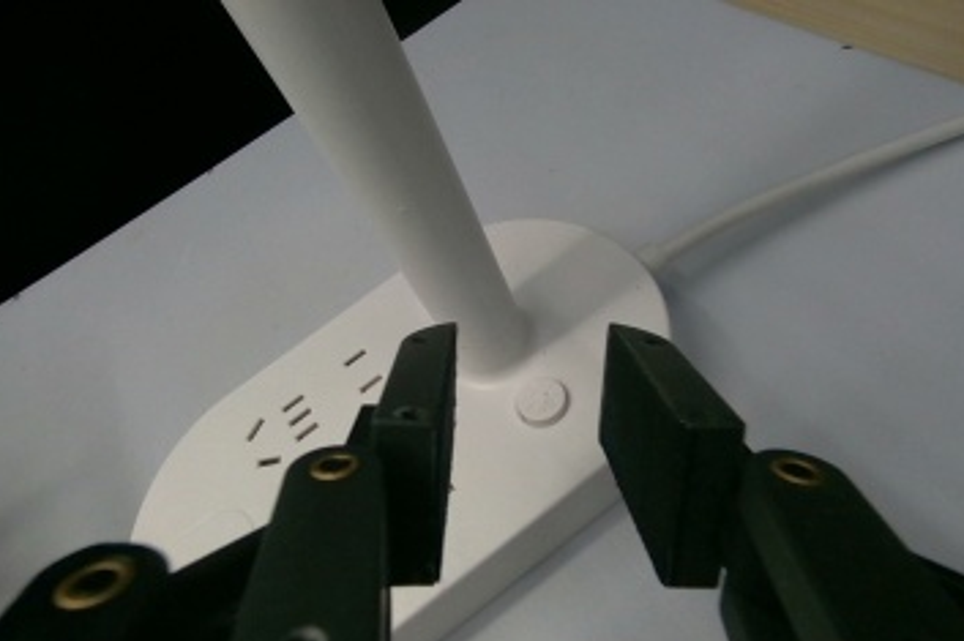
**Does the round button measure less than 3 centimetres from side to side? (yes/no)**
yes

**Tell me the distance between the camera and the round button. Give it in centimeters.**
16 centimetres, roughly.

